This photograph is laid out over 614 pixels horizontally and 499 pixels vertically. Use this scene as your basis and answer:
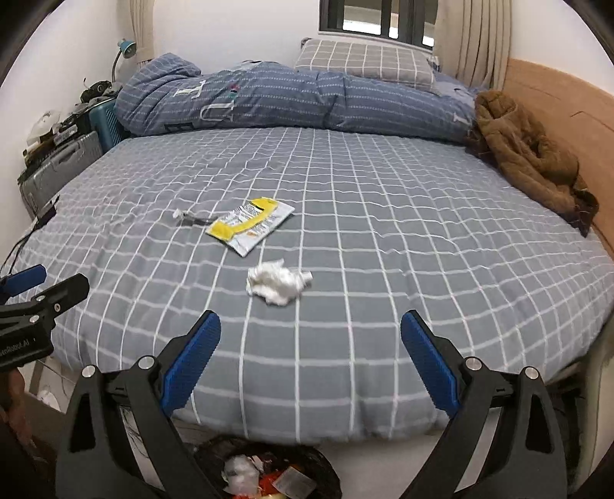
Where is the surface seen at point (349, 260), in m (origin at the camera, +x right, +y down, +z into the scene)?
(0.044, 0.013, 0.286)

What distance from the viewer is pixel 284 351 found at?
0.193m

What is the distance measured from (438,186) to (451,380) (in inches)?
19.75

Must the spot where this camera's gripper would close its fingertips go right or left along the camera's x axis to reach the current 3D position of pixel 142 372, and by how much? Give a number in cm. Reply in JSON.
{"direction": "left", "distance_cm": 5.9}

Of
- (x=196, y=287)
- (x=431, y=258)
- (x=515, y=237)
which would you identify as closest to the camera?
(x=196, y=287)

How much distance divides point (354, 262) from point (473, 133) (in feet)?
2.878

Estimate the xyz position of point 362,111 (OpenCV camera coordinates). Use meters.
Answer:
(0.173, -0.484, 0.712)

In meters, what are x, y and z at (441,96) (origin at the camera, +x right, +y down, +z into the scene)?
(0.522, -0.626, 0.708)

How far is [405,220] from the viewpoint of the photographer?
359mm

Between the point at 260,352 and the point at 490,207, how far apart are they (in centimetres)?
51.7

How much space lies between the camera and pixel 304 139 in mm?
684

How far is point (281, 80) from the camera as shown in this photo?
666 millimetres

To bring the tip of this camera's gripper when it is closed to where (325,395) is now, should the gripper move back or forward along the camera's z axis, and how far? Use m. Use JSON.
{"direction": "forward", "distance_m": 0.045}

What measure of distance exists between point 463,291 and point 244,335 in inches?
10.37

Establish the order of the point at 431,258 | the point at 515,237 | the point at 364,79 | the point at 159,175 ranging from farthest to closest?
the point at 364,79, the point at 159,175, the point at 515,237, the point at 431,258

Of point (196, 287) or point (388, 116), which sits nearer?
point (196, 287)

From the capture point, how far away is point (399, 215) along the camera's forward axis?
1.207ft

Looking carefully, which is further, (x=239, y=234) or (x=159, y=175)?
(x=159, y=175)

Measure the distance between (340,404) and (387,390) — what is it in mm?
45

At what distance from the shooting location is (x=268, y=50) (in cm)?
90.3

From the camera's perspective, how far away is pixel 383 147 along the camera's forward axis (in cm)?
66.4

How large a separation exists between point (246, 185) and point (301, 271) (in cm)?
24.1

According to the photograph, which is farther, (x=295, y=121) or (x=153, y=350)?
(x=295, y=121)

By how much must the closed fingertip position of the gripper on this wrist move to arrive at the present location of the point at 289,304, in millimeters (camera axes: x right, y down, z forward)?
(-25, 17, 100)

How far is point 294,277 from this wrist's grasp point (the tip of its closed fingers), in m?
0.097

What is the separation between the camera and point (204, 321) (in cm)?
9.8

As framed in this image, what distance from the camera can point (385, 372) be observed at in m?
0.189
